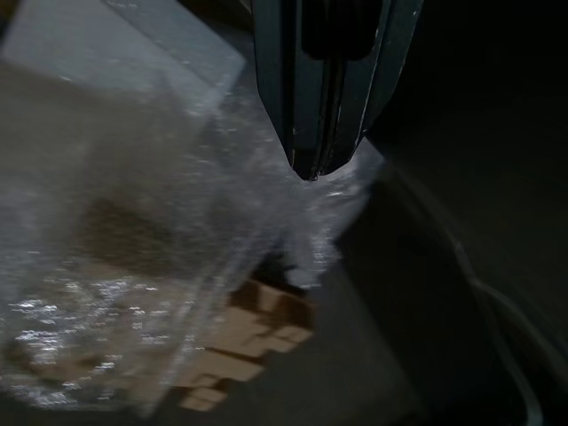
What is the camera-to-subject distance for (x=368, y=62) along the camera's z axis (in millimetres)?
67

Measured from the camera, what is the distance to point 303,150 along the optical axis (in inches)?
3.53

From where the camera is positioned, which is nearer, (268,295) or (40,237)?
(40,237)

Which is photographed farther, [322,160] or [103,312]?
[103,312]

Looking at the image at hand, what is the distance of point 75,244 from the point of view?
32.9 cm

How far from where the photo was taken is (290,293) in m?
0.53

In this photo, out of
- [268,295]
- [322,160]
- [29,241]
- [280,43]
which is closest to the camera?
[280,43]

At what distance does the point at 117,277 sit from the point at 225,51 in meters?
0.29

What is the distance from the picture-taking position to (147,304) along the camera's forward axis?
14.24 inches

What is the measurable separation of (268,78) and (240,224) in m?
0.35

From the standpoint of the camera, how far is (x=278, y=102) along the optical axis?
0.08 m

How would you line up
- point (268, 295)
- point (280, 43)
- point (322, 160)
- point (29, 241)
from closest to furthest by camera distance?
1. point (280, 43)
2. point (322, 160)
3. point (29, 241)
4. point (268, 295)

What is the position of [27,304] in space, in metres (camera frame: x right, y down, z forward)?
(-0.235, 0.077, 0.317)

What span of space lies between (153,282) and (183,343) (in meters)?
0.09

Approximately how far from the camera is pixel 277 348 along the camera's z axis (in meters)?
0.56

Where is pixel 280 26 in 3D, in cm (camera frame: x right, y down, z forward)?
(-0.1, -3.5, 6.3)

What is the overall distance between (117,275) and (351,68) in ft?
1.07

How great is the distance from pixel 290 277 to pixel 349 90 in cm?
54.3

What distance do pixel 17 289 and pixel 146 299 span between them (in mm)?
111

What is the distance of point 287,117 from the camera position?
3.15 inches

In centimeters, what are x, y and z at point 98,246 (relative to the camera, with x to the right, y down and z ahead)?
(-18.0, 2.4, 33.6)

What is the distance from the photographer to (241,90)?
45.2 centimetres

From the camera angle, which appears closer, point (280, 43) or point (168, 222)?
point (280, 43)
